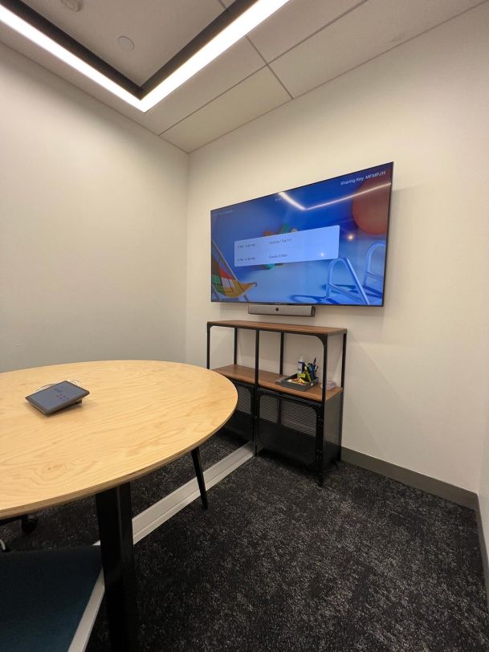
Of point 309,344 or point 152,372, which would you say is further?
point 309,344

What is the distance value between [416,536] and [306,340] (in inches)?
53.0

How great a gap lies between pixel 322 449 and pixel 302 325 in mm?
934

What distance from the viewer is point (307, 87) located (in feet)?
6.59

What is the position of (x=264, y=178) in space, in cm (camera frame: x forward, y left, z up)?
(235, -19, 138)

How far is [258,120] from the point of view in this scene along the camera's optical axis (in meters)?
2.36

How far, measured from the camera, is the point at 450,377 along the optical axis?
5.23 ft

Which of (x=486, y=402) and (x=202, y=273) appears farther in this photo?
(x=202, y=273)

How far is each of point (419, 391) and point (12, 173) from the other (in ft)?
10.6

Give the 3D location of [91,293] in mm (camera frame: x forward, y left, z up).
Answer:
(2262, 1379, 292)

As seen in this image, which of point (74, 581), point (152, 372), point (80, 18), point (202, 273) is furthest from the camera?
point (202, 273)

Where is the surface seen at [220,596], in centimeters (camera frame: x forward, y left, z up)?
(105, 10, -113)

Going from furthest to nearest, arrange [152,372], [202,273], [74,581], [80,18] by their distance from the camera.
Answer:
[202,273]
[80,18]
[152,372]
[74,581]

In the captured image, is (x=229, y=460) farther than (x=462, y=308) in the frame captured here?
Yes

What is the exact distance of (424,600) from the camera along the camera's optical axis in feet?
3.44

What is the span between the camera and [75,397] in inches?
34.7

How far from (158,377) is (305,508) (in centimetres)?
120

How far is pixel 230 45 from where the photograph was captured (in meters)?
1.44

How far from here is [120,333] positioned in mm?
2496

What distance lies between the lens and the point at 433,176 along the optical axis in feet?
5.25

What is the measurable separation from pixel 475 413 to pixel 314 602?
1363 mm

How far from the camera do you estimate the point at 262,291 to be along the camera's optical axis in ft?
7.51

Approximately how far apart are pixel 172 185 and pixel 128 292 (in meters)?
1.33
